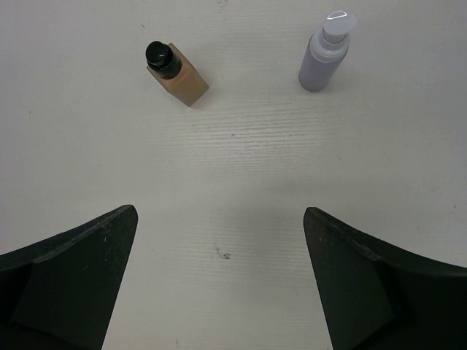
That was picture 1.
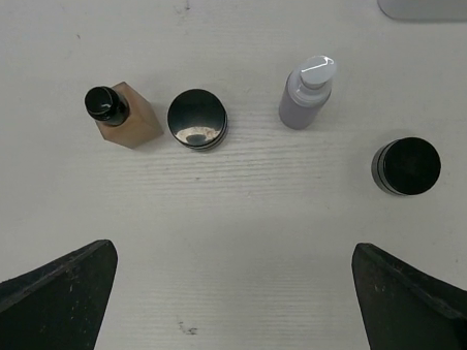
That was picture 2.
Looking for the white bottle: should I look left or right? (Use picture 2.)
right
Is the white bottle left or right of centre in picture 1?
right
